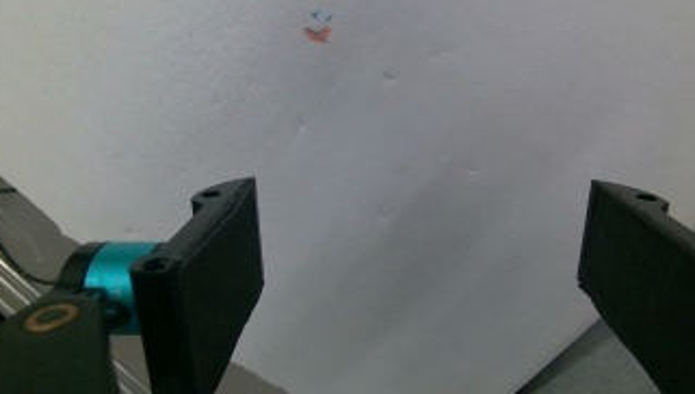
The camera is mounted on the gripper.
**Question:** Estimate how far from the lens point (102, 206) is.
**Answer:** 0.204 meters or so.

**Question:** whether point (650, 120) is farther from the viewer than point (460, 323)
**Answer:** no

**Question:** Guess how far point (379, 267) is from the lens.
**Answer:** I'd estimate 0.184 meters.

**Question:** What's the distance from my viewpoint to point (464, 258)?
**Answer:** 0.176 meters.

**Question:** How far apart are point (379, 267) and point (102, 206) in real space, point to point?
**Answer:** Close to 0.120 meters.

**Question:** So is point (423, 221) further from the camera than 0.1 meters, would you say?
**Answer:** yes

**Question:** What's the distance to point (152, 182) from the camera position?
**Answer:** Maybe 0.196 meters.

